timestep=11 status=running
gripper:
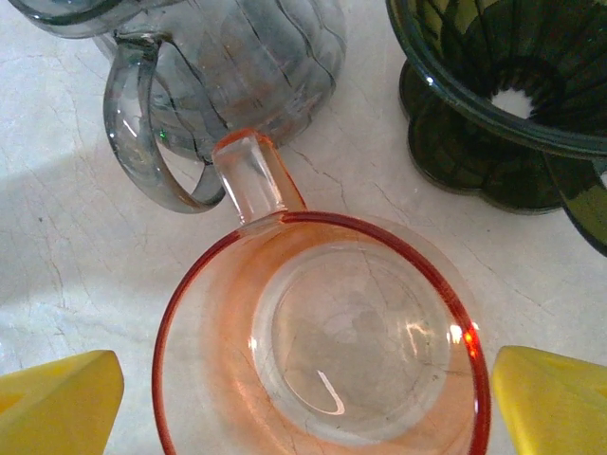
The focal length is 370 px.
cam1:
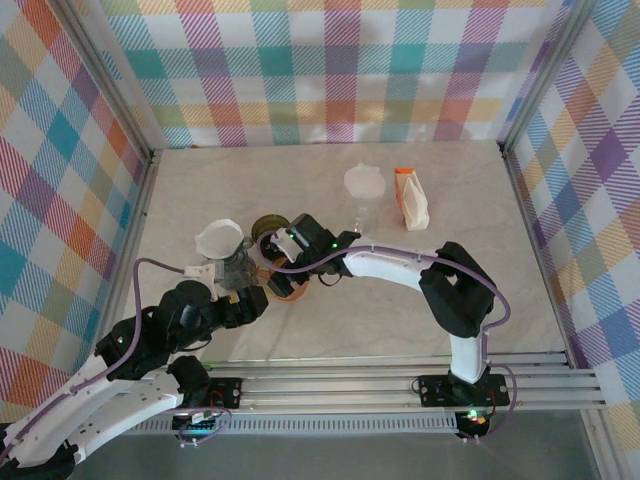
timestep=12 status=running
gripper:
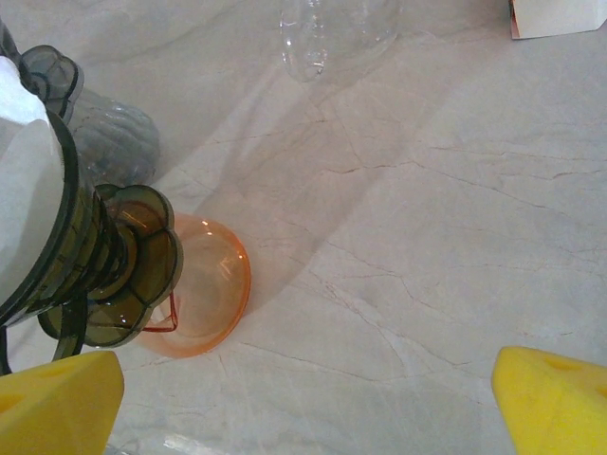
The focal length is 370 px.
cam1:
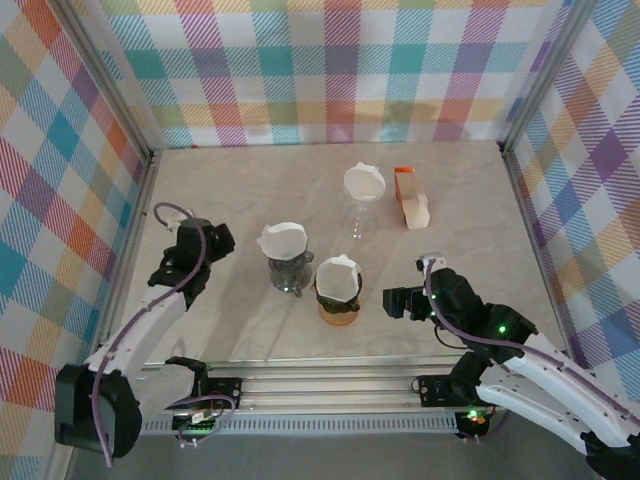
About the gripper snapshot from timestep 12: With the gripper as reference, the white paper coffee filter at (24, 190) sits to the left.
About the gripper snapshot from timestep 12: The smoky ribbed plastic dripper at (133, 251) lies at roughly 20 centimeters from the camera.
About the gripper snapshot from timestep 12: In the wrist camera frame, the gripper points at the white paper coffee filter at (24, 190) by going up.
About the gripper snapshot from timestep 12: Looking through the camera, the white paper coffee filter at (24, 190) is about 13 centimeters away.
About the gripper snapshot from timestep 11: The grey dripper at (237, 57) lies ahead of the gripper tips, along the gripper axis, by 7 centimeters.
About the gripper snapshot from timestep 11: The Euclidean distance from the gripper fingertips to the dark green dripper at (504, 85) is 15 centimeters.
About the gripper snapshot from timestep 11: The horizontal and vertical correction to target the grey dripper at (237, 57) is 2 centimeters left and 7 centimeters up.
